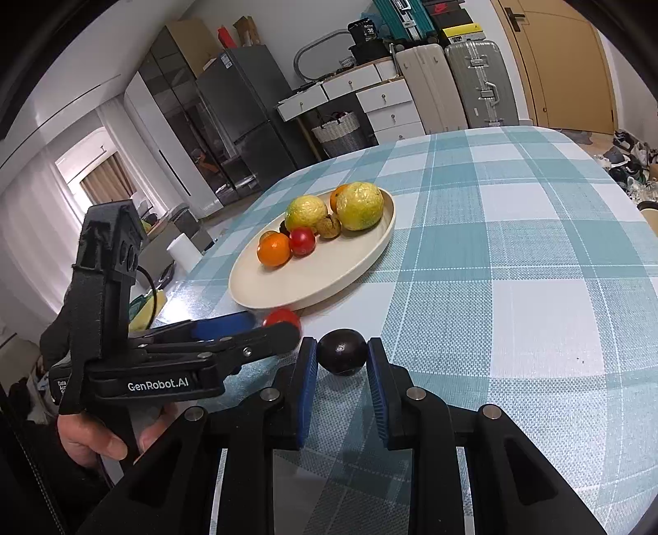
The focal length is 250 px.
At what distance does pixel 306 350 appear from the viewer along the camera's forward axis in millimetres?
106

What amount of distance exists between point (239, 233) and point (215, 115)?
2.105 meters

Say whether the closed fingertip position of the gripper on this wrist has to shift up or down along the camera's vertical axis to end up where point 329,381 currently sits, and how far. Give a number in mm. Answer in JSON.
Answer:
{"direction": "down", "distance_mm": 26}

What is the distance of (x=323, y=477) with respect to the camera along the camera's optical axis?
0.111 metres

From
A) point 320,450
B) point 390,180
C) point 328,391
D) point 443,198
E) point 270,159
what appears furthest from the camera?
point 270,159

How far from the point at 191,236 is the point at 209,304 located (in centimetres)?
159.6

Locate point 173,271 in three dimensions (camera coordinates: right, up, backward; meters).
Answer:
(-0.658, 0.053, -0.834)

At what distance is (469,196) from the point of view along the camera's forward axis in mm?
233

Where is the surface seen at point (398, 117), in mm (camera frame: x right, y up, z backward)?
(373, 1084, -1348)

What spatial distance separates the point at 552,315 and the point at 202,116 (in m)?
2.882

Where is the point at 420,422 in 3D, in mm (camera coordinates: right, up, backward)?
(23, -40, -64)

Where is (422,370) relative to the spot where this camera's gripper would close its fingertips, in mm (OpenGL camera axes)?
(46, -13, -7)

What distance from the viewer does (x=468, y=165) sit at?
281 mm

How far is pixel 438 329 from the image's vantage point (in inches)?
5.90

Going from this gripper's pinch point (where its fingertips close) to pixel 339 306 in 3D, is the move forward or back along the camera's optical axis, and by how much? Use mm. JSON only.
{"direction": "forward", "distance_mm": 73}

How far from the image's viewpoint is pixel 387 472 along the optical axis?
0.102 metres

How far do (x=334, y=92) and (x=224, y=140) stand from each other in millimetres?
1345

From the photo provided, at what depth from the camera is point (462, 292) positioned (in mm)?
160

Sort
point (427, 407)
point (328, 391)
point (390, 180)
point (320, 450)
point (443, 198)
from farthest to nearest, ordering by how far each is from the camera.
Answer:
point (390, 180)
point (443, 198)
point (328, 391)
point (320, 450)
point (427, 407)

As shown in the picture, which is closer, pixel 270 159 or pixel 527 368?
pixel 527 368

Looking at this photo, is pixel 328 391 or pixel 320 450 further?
pixel 328 391

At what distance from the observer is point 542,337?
4.36 inches

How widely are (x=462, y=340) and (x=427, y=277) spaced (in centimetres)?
6.2

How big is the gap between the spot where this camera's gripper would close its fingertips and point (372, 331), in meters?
0.047

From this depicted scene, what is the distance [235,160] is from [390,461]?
2.750 meters

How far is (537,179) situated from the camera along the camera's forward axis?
0.204m

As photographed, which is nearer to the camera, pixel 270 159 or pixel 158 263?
pixel 158 263
